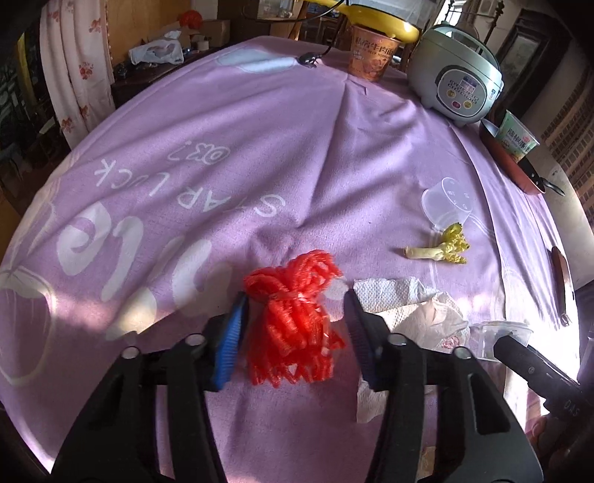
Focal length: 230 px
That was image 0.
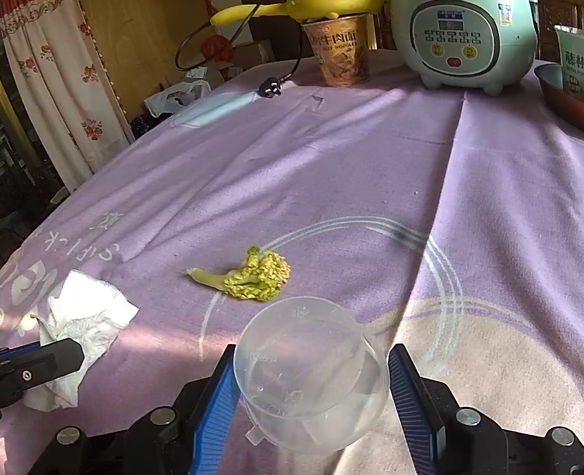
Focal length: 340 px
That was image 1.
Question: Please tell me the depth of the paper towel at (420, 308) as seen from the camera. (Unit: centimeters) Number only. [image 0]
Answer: 13.1

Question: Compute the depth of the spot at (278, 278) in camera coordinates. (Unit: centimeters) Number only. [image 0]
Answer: 11.0

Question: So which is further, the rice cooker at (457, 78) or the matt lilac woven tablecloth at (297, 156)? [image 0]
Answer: rice cooker

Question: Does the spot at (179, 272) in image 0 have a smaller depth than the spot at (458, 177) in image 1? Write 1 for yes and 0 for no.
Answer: 1

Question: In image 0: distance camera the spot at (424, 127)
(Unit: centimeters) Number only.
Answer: 30.5

